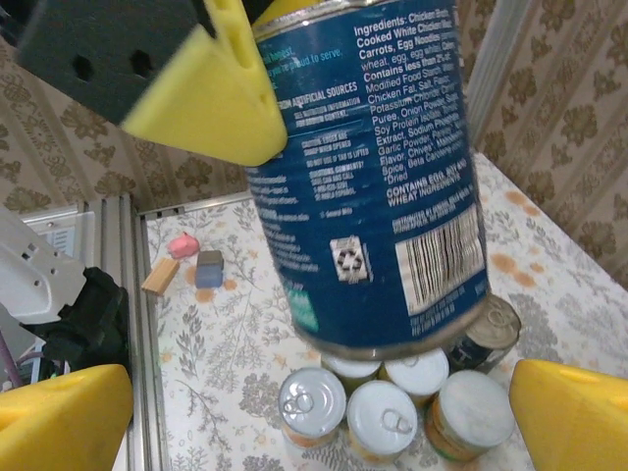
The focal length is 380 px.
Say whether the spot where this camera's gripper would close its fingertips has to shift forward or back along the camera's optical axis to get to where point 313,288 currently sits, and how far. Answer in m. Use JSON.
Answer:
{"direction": "forward", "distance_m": 0.035}

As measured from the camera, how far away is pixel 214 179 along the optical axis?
757 mm

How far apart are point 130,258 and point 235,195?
243mm

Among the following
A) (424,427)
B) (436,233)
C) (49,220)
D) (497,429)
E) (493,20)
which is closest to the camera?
(436,233)

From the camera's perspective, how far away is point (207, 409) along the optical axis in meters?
0.462

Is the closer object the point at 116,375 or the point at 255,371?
the point at 116,375

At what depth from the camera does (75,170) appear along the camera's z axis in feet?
2.109

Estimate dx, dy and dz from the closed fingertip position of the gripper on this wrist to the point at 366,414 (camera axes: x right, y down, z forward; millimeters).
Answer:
(52, 155, 312)

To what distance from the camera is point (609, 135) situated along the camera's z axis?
0.596 metres

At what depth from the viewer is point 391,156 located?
0.107 metres

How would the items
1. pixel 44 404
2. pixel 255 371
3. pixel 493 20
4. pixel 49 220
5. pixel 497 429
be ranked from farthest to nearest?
pixel 493 20
pixel 49 220
pixel 255 371
pixel 497 429
pixel 44 404

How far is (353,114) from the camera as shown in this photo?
10.3 centimetres

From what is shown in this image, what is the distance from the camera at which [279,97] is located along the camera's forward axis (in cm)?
10.6

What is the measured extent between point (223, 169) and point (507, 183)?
0.573 metres

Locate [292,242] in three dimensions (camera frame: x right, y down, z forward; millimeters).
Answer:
(-8, 2, 125)

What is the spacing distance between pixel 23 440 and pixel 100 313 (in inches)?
15.93

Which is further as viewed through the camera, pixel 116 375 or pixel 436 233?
pixel 436 233

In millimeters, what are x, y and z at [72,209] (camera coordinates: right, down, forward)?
(-437, -46, 678)

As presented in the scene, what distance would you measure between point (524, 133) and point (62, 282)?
0.797 m

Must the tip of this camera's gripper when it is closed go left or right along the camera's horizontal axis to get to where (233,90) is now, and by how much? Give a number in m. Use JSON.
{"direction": "left", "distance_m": 0.021}

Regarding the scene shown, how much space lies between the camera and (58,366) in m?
0.492

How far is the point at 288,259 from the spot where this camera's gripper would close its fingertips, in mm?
47

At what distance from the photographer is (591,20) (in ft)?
1.914

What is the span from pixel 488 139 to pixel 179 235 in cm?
67.8

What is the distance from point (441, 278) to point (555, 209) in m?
0.729

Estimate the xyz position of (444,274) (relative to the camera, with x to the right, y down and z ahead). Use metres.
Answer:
(0.041, 0.012, 0.122)
